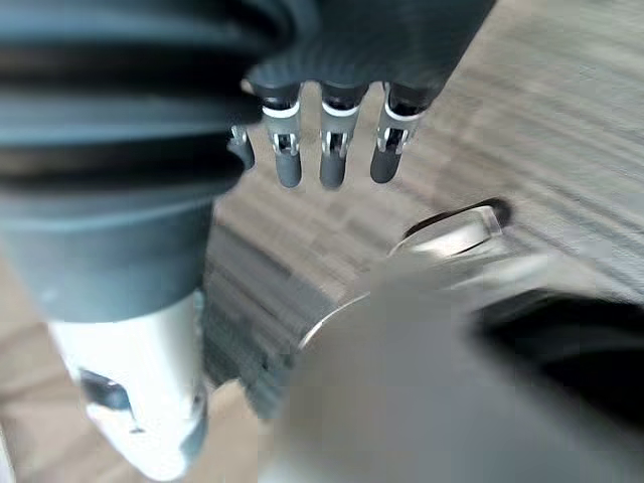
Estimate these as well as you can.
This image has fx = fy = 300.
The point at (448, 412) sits 8.8cm from the camera.
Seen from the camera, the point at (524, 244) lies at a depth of 55.3cm.
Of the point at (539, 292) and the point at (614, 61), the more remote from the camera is the point at (614, 61).
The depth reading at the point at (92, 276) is 6.0cm.
